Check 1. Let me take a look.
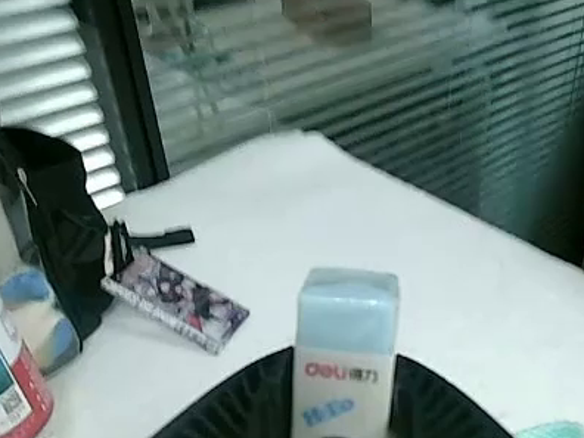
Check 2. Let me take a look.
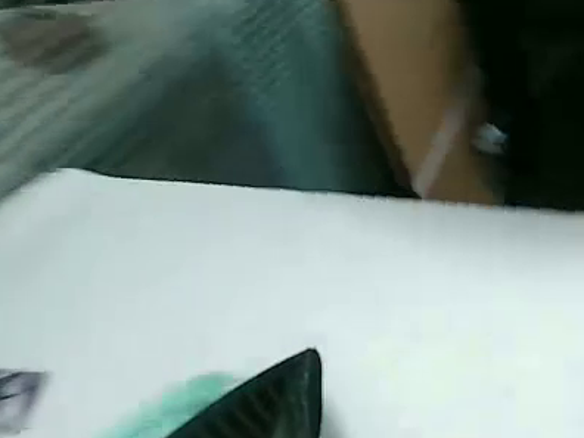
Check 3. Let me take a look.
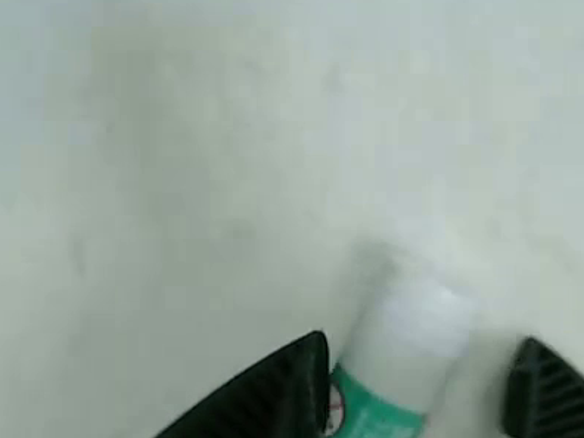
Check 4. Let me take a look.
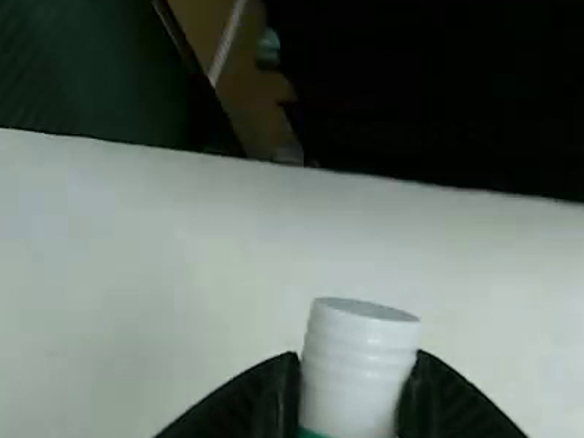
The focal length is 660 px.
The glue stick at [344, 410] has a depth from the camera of 12.8 cm.
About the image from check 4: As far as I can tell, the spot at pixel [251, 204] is 47.1 cm from the camera.
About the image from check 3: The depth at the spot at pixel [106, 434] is 17.5 cm.
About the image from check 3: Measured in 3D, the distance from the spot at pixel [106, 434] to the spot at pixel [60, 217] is 5.8 cm.
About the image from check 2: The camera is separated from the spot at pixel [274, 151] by 110.8 cm.
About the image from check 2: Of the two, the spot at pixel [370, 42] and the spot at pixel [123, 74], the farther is the spot at pixel [370, 42].
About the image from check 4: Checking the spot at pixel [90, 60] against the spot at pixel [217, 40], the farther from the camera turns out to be the spot at pixel [217, 40].
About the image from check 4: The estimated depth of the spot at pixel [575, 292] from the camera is 38.9 cm.
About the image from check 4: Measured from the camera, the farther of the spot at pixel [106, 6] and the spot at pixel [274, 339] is the spot at pixel [106, 6].
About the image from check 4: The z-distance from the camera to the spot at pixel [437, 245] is 42.7 cm.
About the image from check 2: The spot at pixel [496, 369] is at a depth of 41.0 cm.
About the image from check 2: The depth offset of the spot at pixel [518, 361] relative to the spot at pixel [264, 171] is -68.5 cm.
